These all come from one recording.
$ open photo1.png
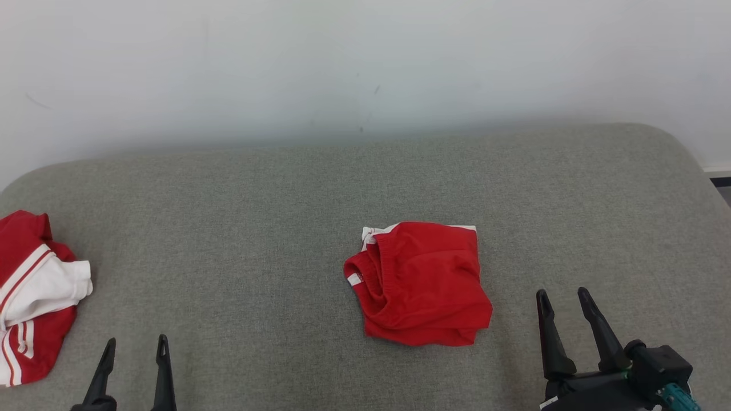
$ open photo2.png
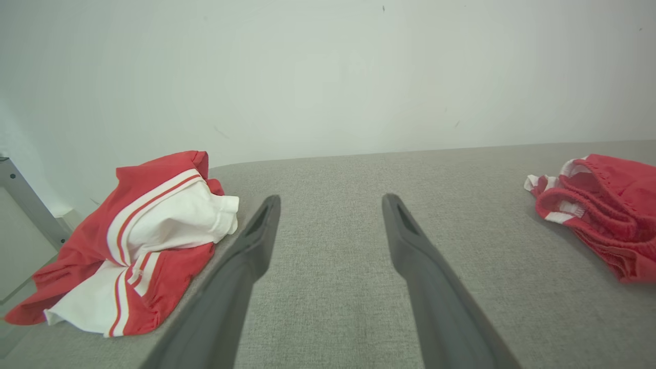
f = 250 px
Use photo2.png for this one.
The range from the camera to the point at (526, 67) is 54cm.
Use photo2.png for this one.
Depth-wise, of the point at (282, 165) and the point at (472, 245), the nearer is the point at (472, 245).
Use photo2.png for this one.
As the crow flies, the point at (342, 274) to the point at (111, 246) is 22cm.
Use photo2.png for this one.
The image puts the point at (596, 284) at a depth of 20cm.
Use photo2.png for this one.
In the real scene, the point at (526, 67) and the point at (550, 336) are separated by 61cm, point to point.
